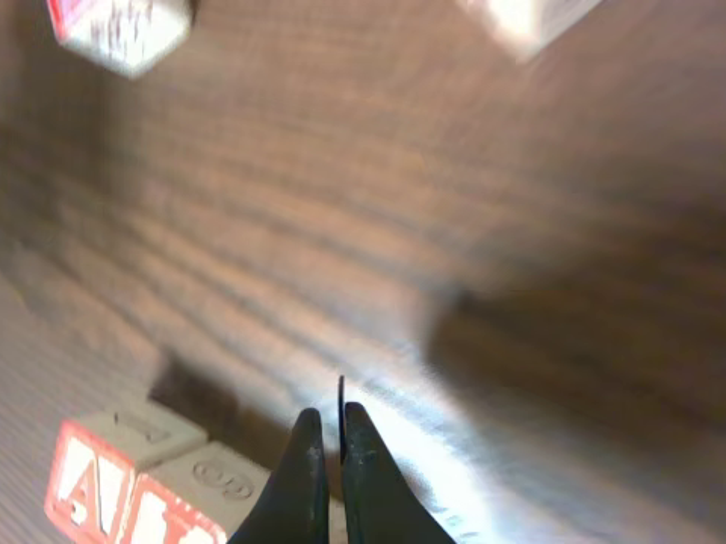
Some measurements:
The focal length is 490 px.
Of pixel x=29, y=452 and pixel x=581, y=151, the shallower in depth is pixel x=581, y=151.
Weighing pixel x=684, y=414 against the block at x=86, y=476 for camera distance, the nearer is pixel x=684, y=414.
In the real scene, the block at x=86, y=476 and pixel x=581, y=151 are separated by 0.149 m, point to point.
